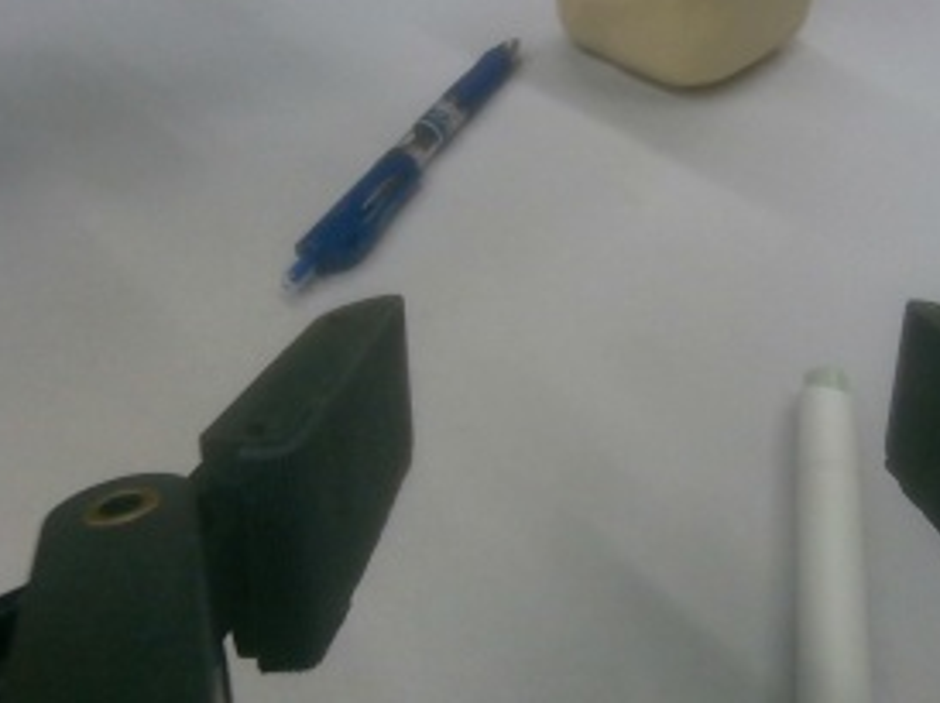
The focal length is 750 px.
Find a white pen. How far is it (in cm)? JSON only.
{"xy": [831, 649], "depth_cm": 13.7}
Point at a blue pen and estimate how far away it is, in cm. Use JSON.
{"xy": [337, 241], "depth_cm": 21.2}
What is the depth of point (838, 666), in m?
0.14
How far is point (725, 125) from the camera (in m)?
0.27
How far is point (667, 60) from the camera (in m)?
0.27
